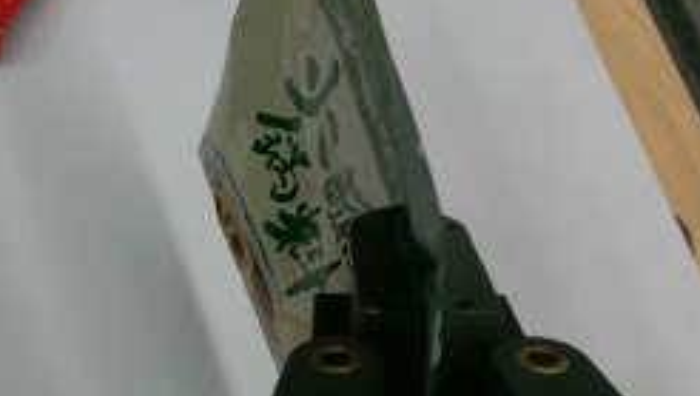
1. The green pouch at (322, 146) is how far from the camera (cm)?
11.9 centimetres
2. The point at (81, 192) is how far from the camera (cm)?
31.1 centimetres
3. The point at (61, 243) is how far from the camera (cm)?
30.2 centimetres
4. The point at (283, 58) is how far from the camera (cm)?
12.4 centimetres
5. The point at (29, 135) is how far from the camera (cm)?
31.2 centimetres
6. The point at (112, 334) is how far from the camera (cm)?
29.7 centimetres
